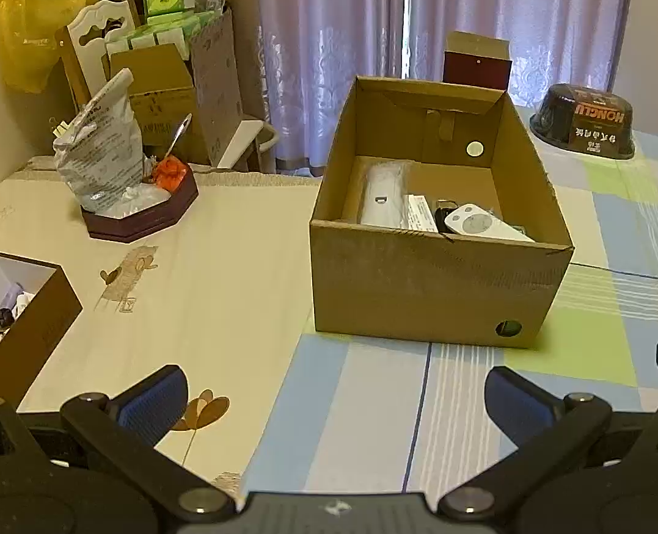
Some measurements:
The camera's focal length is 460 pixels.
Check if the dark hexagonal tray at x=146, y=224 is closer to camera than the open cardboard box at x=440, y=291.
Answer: no
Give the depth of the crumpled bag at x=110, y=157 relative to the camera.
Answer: 1014 mm
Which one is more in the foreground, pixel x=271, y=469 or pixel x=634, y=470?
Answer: pixel x=634, y=470
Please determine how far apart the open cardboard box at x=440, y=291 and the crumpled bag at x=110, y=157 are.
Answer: 950 mm
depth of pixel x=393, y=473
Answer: 327 mm
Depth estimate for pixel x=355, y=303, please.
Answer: 395 mm
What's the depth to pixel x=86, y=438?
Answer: 74 mm
